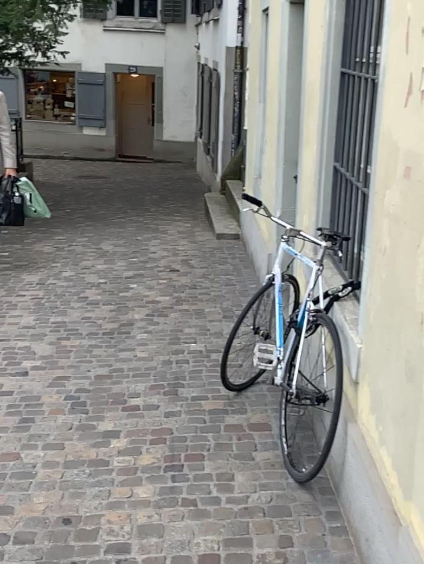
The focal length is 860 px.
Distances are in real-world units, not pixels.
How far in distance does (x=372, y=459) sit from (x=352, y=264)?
4.24ft

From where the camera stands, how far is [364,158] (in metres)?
3.68

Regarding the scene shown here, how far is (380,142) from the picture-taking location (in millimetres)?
2709

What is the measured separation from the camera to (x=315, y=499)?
327 centimetres

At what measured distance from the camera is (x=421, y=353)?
2.17 metres

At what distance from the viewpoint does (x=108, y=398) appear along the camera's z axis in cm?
433

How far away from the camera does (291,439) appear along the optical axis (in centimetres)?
356

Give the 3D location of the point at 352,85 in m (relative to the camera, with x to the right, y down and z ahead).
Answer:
(0.63, -0.88, 3.84)

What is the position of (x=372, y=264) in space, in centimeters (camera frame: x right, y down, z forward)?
(52, -6, 277)

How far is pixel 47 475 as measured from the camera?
3464mm

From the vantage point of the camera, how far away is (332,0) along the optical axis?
13.3 ft

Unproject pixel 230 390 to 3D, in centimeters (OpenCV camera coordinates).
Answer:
(9, 55, 441)

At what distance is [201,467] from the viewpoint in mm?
3534
